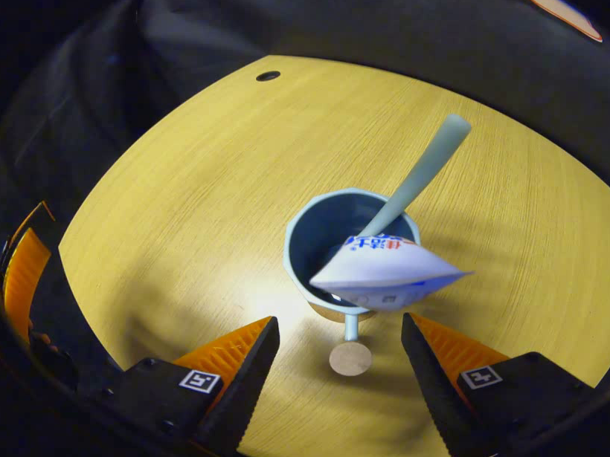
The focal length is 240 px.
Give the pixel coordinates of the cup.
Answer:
(300, 250)

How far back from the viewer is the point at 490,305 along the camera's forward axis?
18.5 centimetres

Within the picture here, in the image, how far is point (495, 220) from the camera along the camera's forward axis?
222 mm

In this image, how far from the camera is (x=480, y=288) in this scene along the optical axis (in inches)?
7.69

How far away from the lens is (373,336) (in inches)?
7.85

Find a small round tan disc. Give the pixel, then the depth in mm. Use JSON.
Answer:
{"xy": [350, 357], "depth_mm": 106}

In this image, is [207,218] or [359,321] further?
[207,218]

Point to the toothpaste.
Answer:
(384,275)

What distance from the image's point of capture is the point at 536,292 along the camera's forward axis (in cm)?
17.1

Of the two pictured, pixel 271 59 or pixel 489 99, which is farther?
pixel 271 59

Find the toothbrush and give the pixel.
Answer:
(418,171)

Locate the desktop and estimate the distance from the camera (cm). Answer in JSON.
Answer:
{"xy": [175, 209], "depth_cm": 30.7}

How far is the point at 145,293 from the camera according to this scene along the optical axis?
0.257 meters

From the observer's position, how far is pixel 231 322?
22.8 cm

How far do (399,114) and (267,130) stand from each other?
214 millimetres

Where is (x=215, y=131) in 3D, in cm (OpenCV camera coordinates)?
(-16.3, -18.8, 36.6)

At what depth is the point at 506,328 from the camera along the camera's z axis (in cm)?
16.7

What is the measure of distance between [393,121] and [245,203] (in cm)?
25.9

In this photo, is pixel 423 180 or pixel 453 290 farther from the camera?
pixel 453 290

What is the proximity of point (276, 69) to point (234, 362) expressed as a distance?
62.3cm

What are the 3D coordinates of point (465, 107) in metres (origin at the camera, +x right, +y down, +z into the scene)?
(0.289, -0.260, 0.315)
